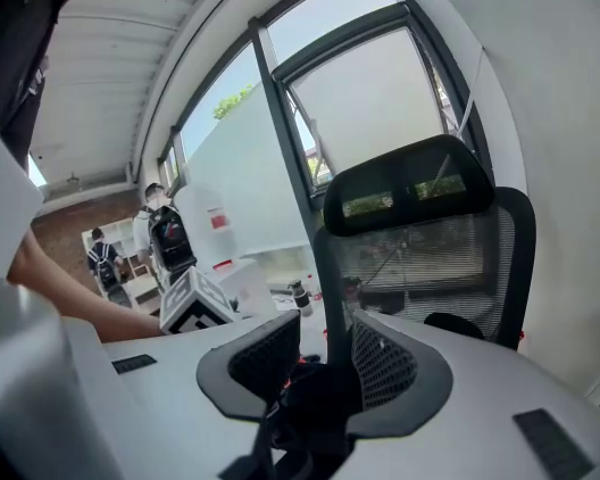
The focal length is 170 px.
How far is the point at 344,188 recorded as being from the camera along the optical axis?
37.9cm

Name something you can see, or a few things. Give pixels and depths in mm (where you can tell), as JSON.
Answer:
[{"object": "chair", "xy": [430, 190], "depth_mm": 270}, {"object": "bag", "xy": [305, 402]}]

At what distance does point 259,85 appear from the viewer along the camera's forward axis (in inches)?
37.24

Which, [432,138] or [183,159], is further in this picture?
[183,159]

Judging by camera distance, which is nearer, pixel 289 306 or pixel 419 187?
pixel 419 187

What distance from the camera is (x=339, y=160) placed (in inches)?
38.04

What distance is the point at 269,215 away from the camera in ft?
4.107

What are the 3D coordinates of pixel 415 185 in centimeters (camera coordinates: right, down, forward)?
(23.0, -10.8, 28.8)

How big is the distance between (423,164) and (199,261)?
99.7 cm

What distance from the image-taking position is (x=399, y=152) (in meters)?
0.298

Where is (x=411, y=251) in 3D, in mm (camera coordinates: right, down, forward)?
(237, 28, 319)

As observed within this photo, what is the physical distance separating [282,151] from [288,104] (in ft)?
0.993

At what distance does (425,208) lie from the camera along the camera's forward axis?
0.944ft

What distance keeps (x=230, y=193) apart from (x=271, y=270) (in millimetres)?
762

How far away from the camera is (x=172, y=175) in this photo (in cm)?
237.5

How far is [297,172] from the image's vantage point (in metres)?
0.911

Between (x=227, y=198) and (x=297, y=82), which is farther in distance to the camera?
(x=227, y=198)

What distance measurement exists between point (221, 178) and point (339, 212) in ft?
4.778
